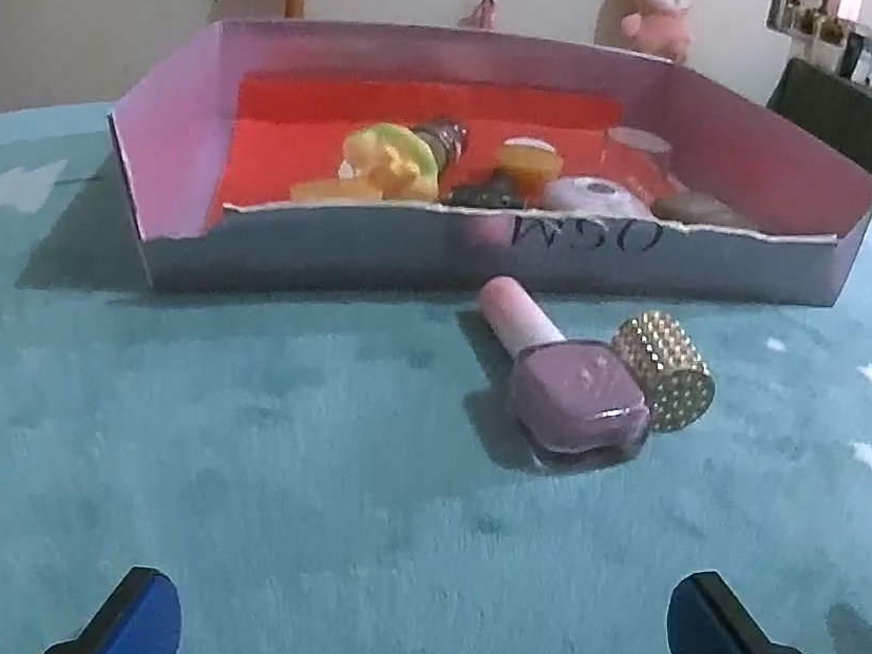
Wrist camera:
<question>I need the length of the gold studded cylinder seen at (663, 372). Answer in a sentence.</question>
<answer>I'd guess 3.8 cm.</answer>
